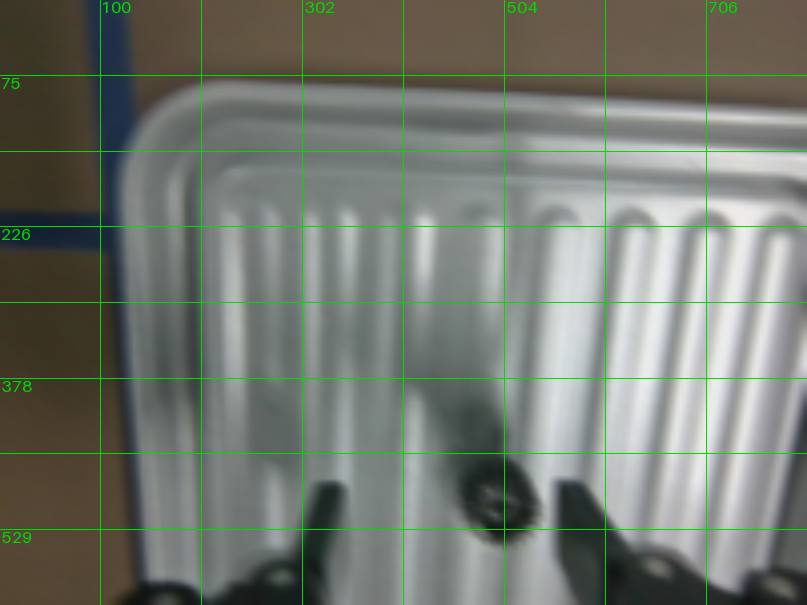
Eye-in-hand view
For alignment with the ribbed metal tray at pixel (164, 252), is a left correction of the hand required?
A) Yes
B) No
A) Yes

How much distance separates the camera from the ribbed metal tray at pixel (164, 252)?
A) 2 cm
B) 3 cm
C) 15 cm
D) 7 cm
C) 15 cm

